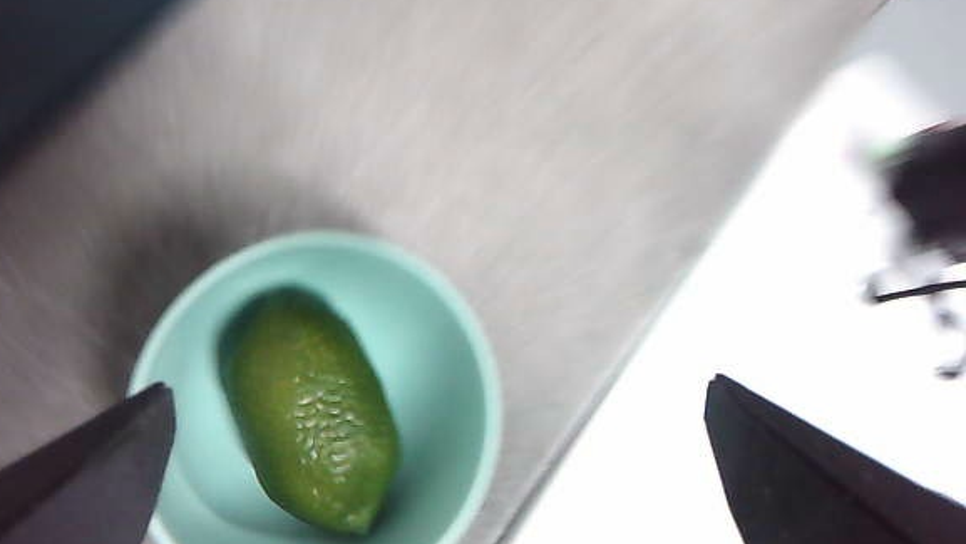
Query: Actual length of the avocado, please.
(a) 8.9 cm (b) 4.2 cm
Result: (a)
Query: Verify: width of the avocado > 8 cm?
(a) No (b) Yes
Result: (a)
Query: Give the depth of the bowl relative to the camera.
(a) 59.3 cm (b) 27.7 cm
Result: (b)
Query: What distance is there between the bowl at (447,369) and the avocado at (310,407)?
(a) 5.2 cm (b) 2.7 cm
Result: (a)
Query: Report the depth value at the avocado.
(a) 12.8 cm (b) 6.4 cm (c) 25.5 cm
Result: (c)
